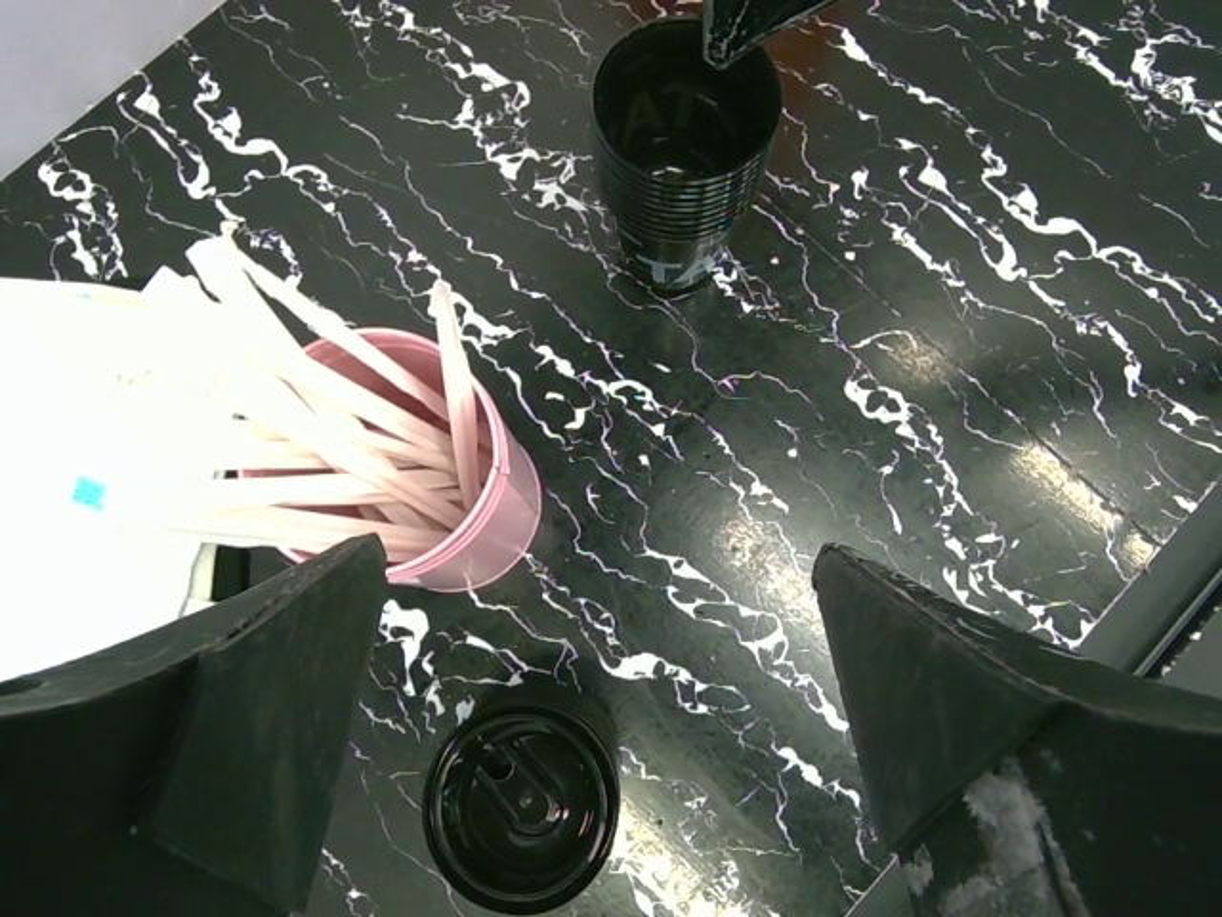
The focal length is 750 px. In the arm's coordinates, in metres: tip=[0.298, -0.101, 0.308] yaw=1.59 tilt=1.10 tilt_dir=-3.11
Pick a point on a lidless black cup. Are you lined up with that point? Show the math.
Lidless black cup: at (684, 128)
Spot straight below the gripper: (619, 615)
Error right in the picture: about 0.035 m
Error up in the picture: about 0.257 m
Picture right, in the arm's axes = (cos(yaw), sin(yaw)) = (cos(1.59), sin(1.59)) = (-0.019, 1.000)
Picture up, in the arm's axes = (-sin(yaw), cos(yaw)) = (-1.000, -0.019)
Move = error right * picture right + error up * picture up = 0.035 * (-0.019, 1.000) + 0.257 * (-1.000, -0.019) = (-0.258, 0.030) m
New position = tip + move = (0.298, -0.101) + (-0.258, 0.030) = (0.040, -0.071) m
Distance to move = sqrt((-0.258)^2 + 0.030^2) = 0.260 m
Lined up (within 0.02 m)? 0.260 >= 0.02, so no
